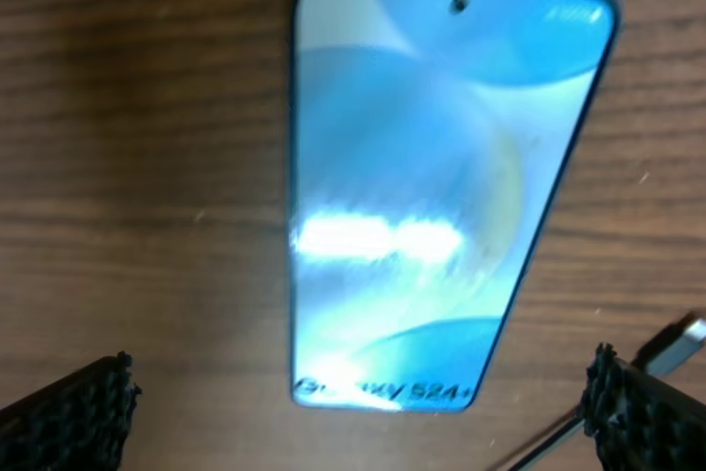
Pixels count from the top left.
### Where's the phone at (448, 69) relative to you, gripper frame, all three ways? A rough figure will do.
right 1 inch; up 2 inches; forward 2 inches

